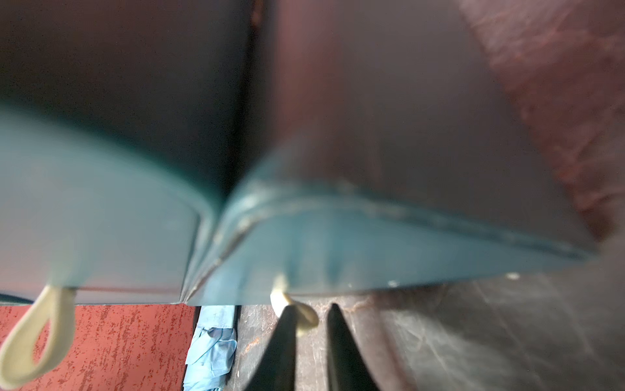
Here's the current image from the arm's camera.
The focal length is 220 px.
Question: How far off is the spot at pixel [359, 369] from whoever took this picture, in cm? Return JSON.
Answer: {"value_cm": 6.3}

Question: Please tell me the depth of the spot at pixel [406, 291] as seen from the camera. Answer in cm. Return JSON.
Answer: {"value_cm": 8.8}

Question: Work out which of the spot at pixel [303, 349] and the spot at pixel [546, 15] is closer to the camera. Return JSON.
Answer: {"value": "spot at pixel [546, 15]"}

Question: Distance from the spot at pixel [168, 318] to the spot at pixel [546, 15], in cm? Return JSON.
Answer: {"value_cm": 73.6}

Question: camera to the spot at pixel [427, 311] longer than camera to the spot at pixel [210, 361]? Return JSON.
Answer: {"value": false}

